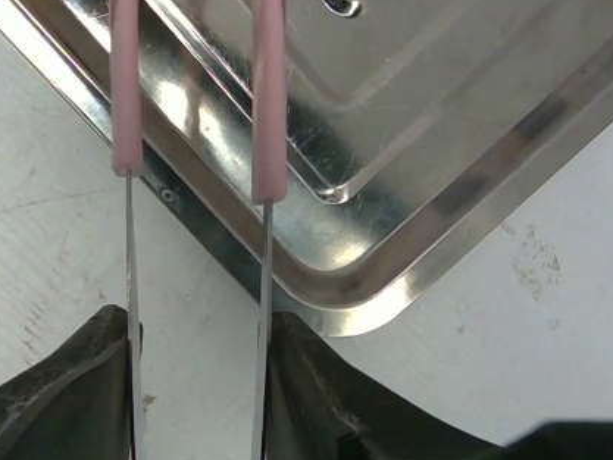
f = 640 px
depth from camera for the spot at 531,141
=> 24 cm
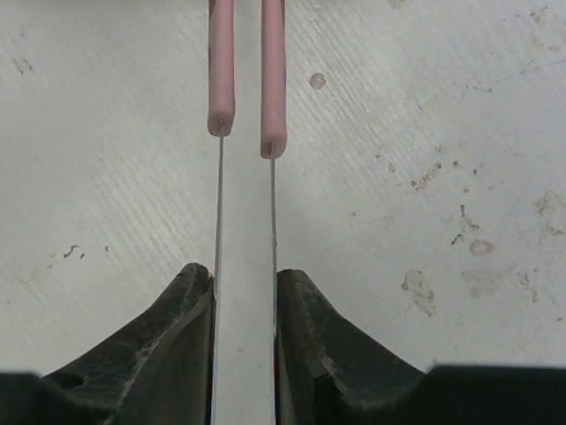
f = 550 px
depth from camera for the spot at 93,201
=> 24 cm
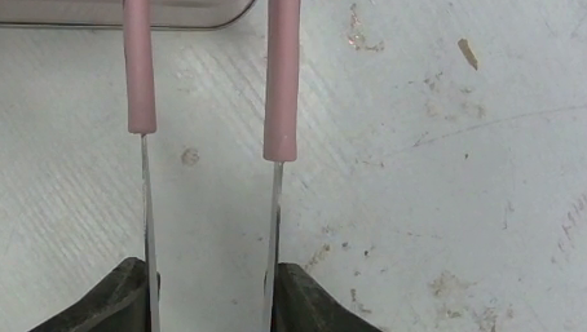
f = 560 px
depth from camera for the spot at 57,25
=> 20 cm
